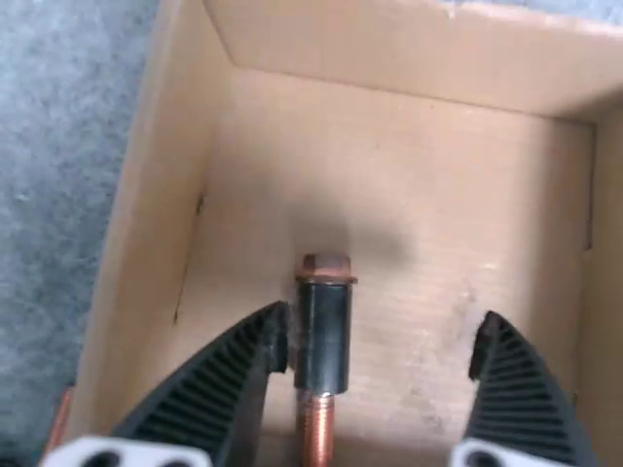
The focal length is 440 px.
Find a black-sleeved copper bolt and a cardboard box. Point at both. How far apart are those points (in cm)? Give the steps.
Black-sleeved copper bolt: at (325, 279), depth ≈ 13.8 cm
Cardboard box: at (433, 140), depth ≈ 16.3 cm
Difference in the image plane ≈ 6.3 cm
Depth difference = 16.3 - 13.8 = 2.5 cm
Distance = √(difference in the image plane² + depth difference²) = √(6.3² + 2.5²) = 6.8 cm
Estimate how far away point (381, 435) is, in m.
0.15
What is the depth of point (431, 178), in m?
0.16
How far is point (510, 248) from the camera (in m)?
0.16
